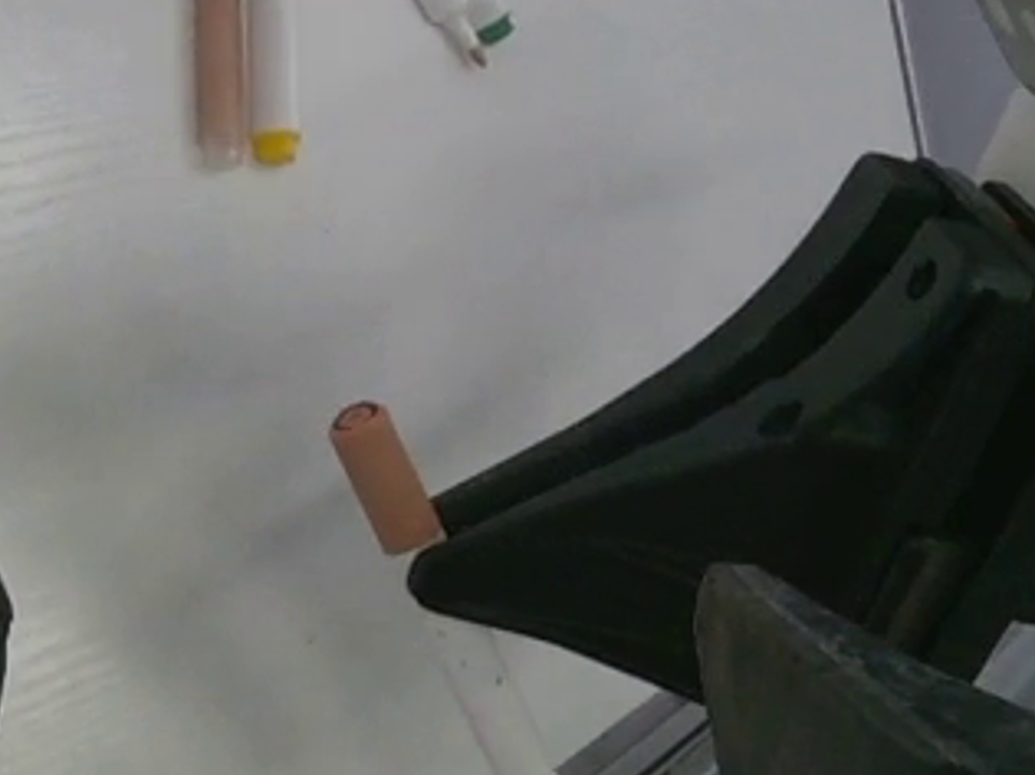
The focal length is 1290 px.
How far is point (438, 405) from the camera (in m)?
0.38
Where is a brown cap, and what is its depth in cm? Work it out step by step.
Pixel: (372, 454)
Opposite edges: (348, 407), (417, 545)
Span in the image = √((417 − 348)² + (545 − 407)²) = 154 px
Physical span ≈ 3.0 cm
Distance from the camera = focal length × physical span / span in the image = 1290 × 3.0 / 154 = 25.1 cm
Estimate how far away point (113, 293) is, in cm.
30.7
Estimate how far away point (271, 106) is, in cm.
33.1
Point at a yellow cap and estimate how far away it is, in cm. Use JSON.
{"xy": [277, 149], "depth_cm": 33.4}
